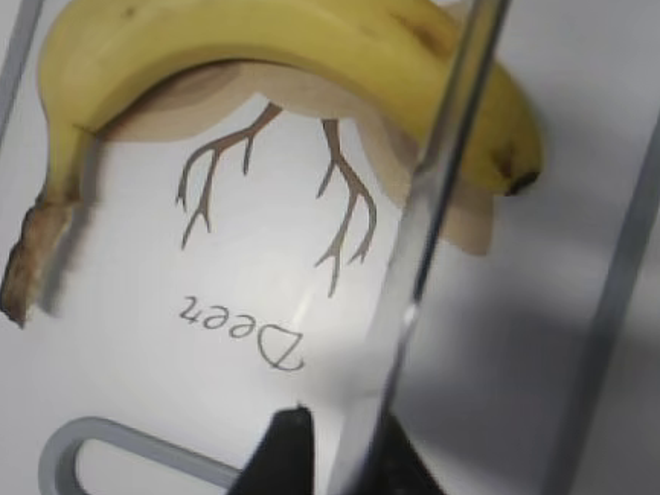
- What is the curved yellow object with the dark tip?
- A banana
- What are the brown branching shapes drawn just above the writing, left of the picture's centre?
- Antlers
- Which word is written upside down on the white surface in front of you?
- Deer
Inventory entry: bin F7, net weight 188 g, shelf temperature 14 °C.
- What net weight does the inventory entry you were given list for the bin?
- The entry lists a net weight of 188 g.
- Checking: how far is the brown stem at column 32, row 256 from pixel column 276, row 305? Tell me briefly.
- The distance is about 3.2in.
